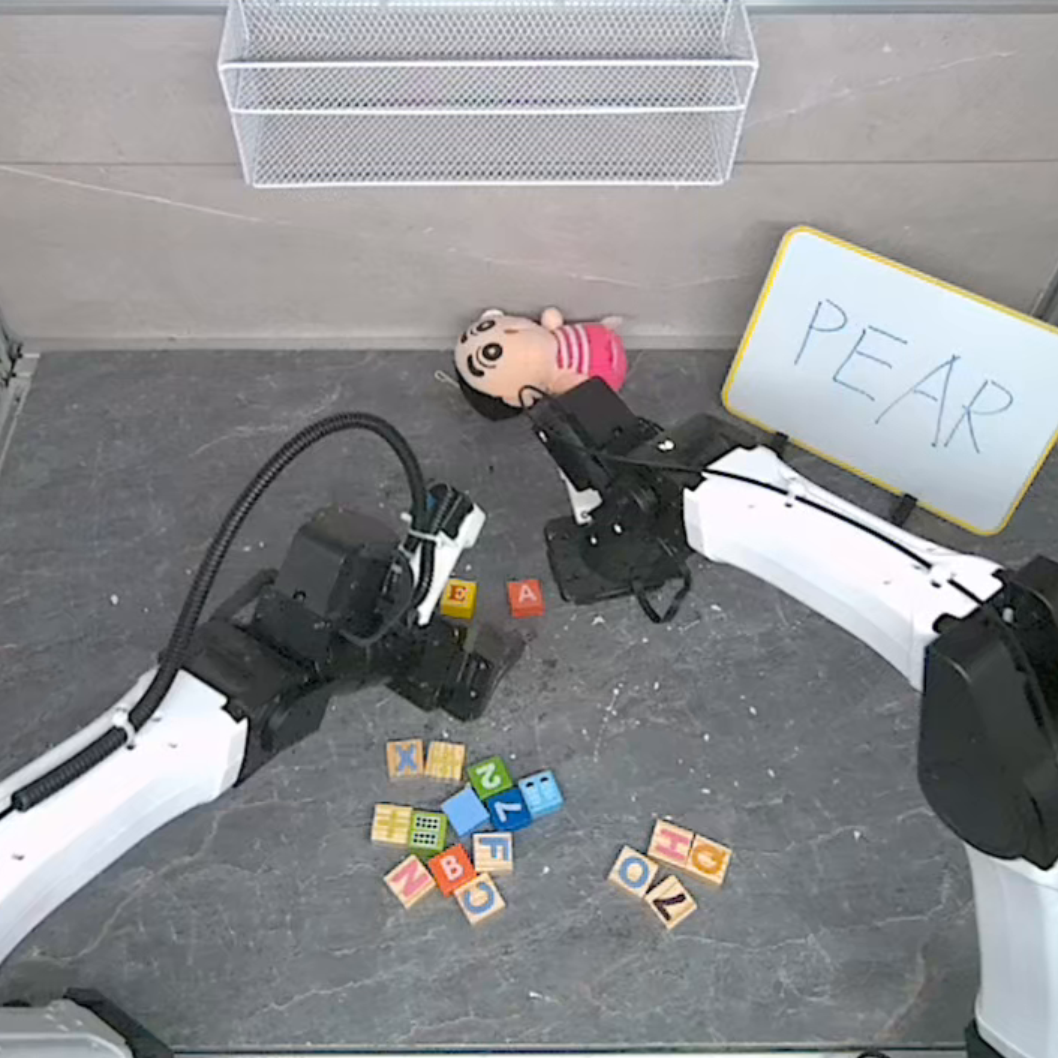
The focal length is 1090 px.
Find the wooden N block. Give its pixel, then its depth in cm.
(412, 880), 84.9 cm
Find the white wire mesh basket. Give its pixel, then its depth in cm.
(313, 105), 95.5 cm
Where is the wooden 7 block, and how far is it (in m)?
(670, 901), 0.837 m
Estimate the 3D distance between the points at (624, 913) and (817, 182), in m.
0.709
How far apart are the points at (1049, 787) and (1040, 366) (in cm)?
55.7
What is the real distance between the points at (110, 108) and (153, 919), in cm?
71.8
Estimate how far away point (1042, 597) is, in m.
0.534
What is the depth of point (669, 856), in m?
0.863
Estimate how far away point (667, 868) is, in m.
0.859
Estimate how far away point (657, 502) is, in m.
0.683
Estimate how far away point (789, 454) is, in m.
1.137
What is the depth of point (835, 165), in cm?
108.5
